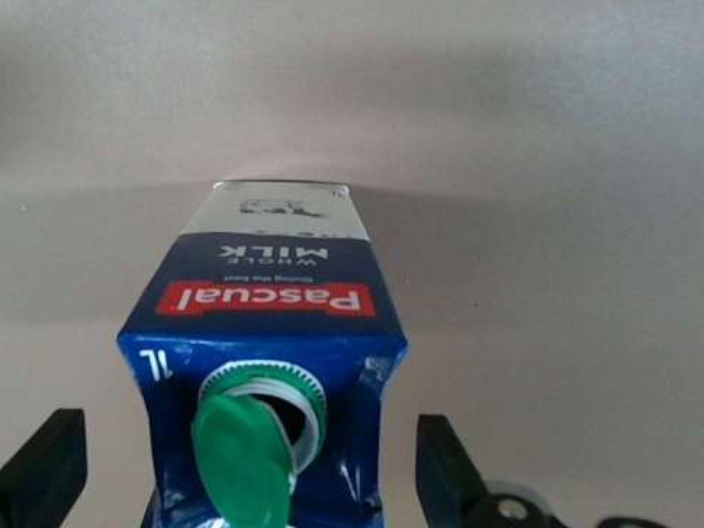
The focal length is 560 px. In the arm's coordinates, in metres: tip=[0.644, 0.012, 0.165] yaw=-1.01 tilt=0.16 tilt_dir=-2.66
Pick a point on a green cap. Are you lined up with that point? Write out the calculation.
Green cap: at (243, 454)
Where the gripper would land: (273, 267)
Gap right in the picture ≈ 0.002 m
Gap up in the picture ≈ 0.026 m (as if seen from straight overhead; perspective puts the point's pixel below the landing spot)
Picture right, in the arm's axes = (cos(yaw), sin(yaw)) = (cos(-1.01), sin(-1.01)) = (0.532, -0.847)
Picture up, in the arm's axes = (-sin(yaw), cos(yaw)) = (0.847, 0.532)
Move = gap right × picture right + gap up × picture up = 0.002 × (0.532, -0.847) + 0.026 × (0.847, 0.532) = (0.023, 0.012) m
Goal = tip + move = (0.644, 0.012) + (0.023, 0.012) = (0.667, 0.024) m
Distance to move = √(0.023² + 0.012²) = 0.026 m
Lined up (within 0.02 m)? 0.026 ≥ 0.02, so no
